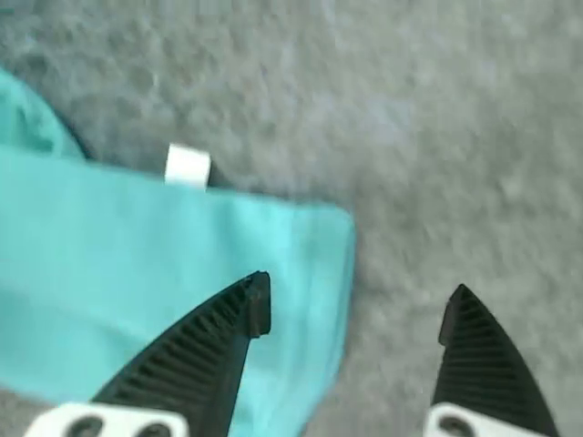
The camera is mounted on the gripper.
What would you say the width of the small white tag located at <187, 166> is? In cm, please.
1.5 centimetres, roughly.
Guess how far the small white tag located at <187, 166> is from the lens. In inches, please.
Estimated at 5.4 inches.
